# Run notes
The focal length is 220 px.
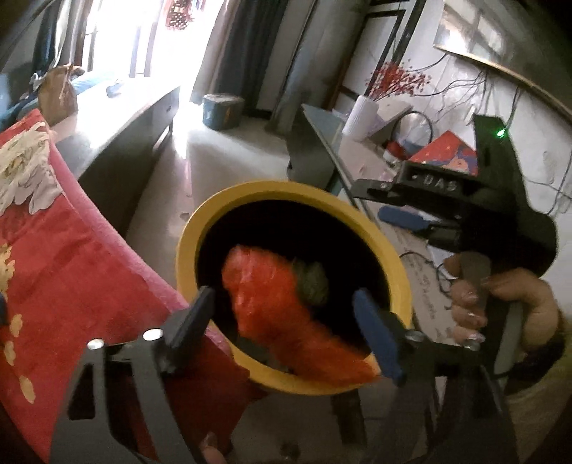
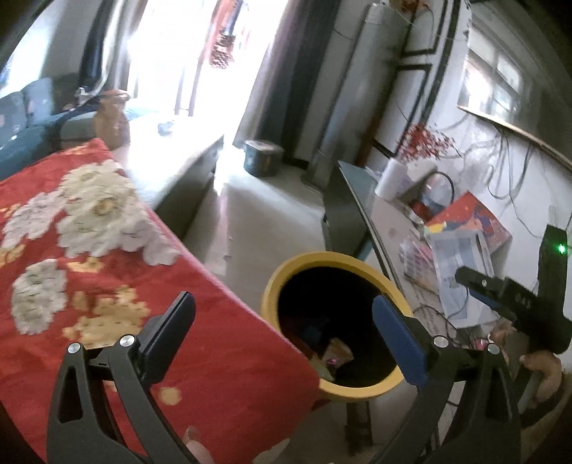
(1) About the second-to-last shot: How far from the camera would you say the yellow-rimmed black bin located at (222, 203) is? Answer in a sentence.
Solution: The distance from the camera to the yellow-rimmed black bin located at (222, 203) is 24.2 centimetres.
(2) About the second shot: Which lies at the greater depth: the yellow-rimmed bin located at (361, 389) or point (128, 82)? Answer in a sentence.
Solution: Of the yellow-rimmed bin located at (361, 389) and point (128, 82), the one sitting further away is point (128, 82).
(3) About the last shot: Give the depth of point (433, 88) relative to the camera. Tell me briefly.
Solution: Along the camera's viewing axis, point (433, 88) is 85.9 centimetres out.
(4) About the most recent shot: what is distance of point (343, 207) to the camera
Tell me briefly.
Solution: Point (343, 207) lies at roughly 100.7 centimetres from the camera.
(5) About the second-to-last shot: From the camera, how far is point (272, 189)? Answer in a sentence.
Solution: Seen from the camera, point (272, 189) lies at a depth of 29.1 centimetres.
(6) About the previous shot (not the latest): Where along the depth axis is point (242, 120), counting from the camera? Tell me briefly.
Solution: The camera's distance to point (242, 120) comes out to 170.5 centimetres.
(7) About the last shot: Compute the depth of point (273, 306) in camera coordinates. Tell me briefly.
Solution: The distance from the camera to point (273, 306) is 28.4 centimetres.
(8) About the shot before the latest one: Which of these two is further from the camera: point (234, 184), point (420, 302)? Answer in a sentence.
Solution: Given point (234, 184) and point (420, 302), the farther one from the lens is point (234, 184).
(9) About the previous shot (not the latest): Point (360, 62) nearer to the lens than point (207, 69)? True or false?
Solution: true
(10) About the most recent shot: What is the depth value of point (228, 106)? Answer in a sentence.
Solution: From where the picture was taken, point (228, 106) is about 219.5 centimetres away.
